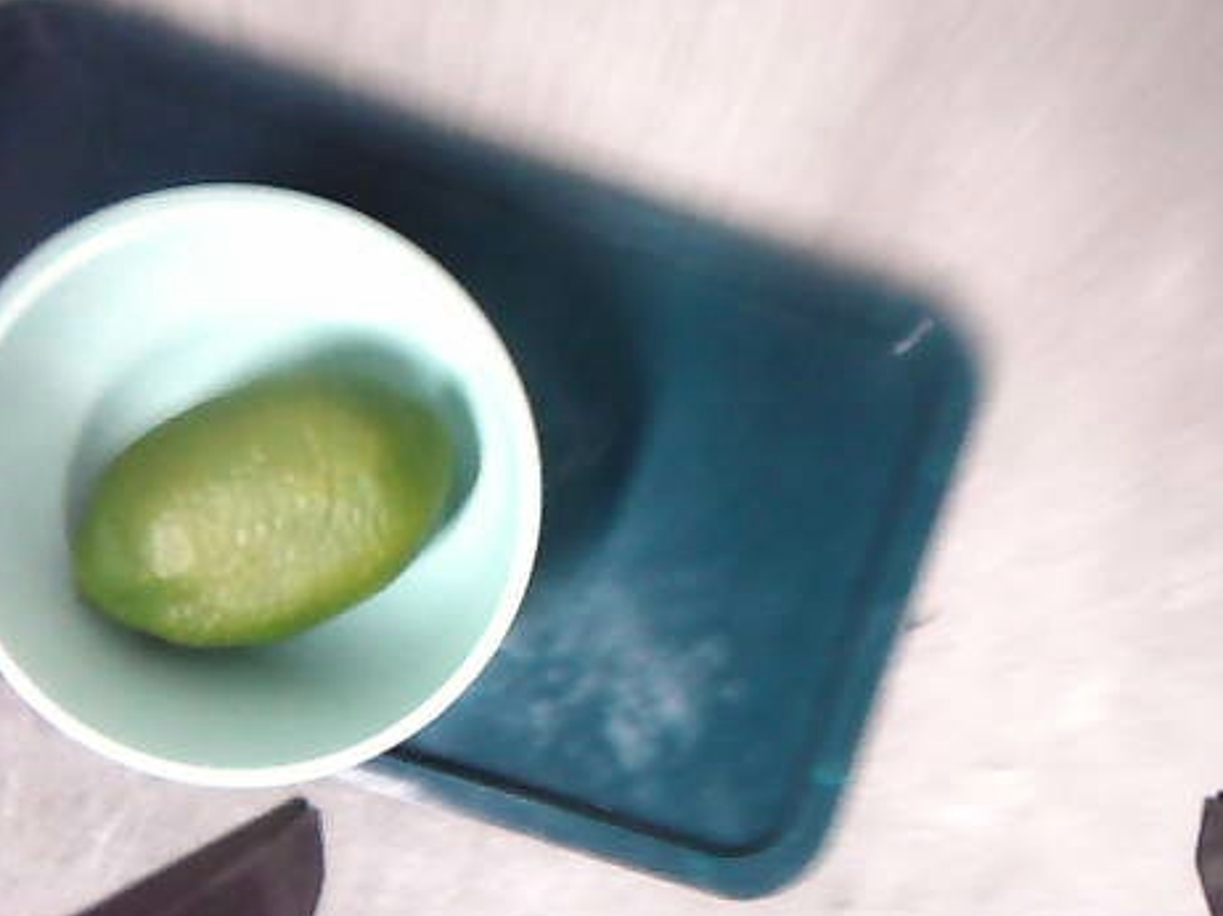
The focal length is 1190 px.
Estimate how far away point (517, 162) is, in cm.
29.6
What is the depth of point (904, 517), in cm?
30.7
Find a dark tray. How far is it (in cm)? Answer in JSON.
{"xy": [753, 411], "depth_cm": 30.4}
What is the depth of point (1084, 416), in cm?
31.2
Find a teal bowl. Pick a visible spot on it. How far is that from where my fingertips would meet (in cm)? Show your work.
Where the fingertips would meet: at (769, 833), depth ≈ 12.3 cm
Teal bowl: at (183, 292), depth ≈ 25.4 cm
Ahead = object depth − fingertip depth = 25.4 − 12.3 = 13.1 cm
Right of the fingertips ≈ -12.3 cm
Down from the fingertips ≈ -8.4 cm
Straight-line distance = √(ahead² + right² + down²) = √(13.1² + (-12.3)² + (-8.4)²) = 19.8 cm
